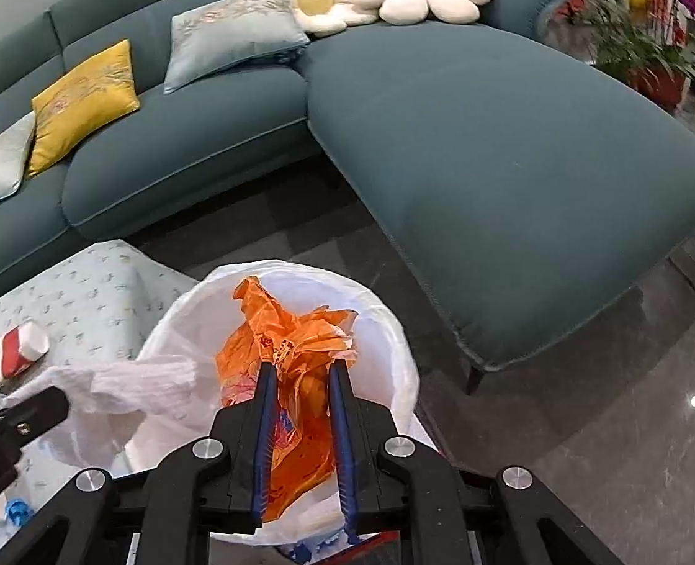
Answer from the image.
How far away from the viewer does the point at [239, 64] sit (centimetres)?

Roughly 93.3 cm.

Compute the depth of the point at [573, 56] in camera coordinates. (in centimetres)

Roughly 142.8 cm.

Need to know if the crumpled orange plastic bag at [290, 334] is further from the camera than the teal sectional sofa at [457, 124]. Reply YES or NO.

NO.

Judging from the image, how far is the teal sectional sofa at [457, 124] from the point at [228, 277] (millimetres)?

Roughly 472 mm.

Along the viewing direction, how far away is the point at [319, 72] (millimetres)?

Roughly 867 mm.

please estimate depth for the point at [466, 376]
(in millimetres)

Roughly 758 mm.

